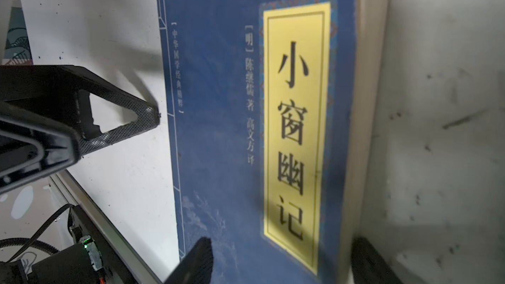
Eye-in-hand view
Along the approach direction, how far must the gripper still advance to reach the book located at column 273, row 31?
1.0 in forward.
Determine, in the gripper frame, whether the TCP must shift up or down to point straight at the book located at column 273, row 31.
Up.
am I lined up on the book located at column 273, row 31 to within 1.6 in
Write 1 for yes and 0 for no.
0
